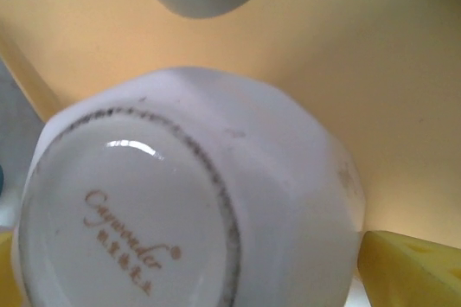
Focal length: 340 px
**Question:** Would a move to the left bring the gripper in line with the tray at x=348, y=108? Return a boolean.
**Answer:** false

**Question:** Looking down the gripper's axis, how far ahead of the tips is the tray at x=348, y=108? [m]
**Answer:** 0.067 m

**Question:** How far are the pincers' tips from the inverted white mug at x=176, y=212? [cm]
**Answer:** 3.9 cm

